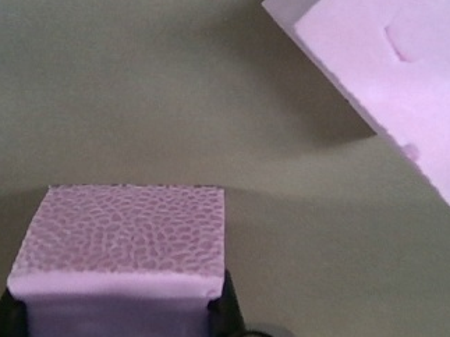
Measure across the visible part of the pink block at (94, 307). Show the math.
Real span: about 4.4 cm
Opposite edges: (28, 307), (205, 307)
Apparent span = 205 - 28 = 177 px
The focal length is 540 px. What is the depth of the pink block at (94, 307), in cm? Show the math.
Distance = focal length * real span / apparent span = 540 * 4.4 / 177 = 13.4 cm
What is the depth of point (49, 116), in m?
0.18
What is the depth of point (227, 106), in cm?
17.8
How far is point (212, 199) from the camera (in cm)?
17.6
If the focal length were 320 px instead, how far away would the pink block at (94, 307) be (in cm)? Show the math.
Distance = focal length * real span / apparent span = 320 * 4.4 / 177 = 8.0 cm
